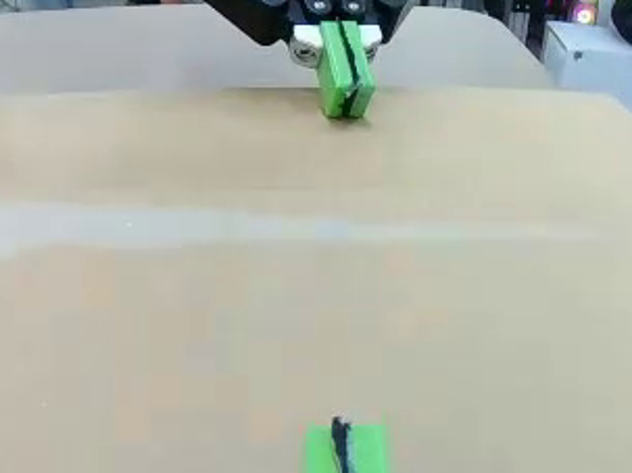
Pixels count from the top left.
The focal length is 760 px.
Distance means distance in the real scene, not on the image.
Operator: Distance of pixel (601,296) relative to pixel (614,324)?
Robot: The distance is about 0.011 m.
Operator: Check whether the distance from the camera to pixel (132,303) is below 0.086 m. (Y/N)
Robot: N
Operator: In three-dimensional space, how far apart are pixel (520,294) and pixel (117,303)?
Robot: Best guess: 0.111 m.
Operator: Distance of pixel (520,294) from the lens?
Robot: Estimated at 0.208 m.
